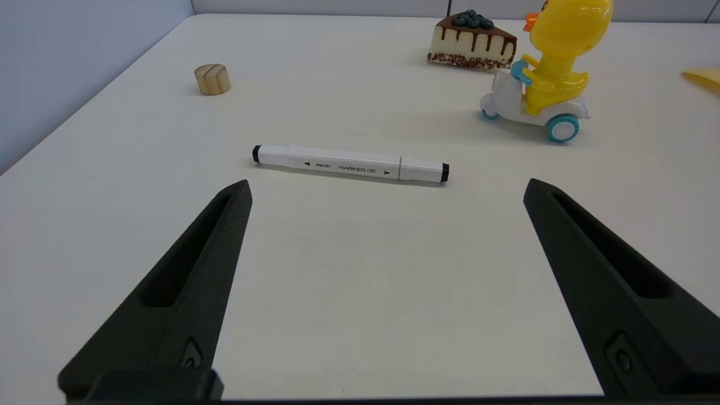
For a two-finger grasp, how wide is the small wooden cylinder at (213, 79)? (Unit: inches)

Roughly 1.3 inches.

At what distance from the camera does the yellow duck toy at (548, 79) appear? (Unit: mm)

The yellow duck toy at (548, 79) sits about 294 millimetres away.

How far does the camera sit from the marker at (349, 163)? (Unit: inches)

Estimated at 11.0 inches.

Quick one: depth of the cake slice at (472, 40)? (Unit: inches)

I'd say 15.9 inches.

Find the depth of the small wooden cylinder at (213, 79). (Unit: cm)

Close to 37.0 centimetres.

